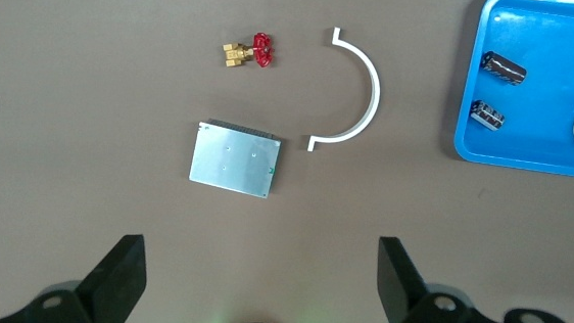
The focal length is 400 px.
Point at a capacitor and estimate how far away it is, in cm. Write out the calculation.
Location: (504, 65)
Endpoints: (482, 57), (523, 79)
Apparent span = √((523 - 482)² + (79 - 57)²) = 47 px
True span ≈ 6.8 cm
Depth = focal length × true span / apparent span = 400 × 6.8 / 47 = 57.9 cm
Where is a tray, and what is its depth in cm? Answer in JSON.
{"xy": [538, 123], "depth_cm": 63.1}
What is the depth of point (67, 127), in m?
0.67
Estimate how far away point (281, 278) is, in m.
0.70
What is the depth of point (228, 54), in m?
0.61
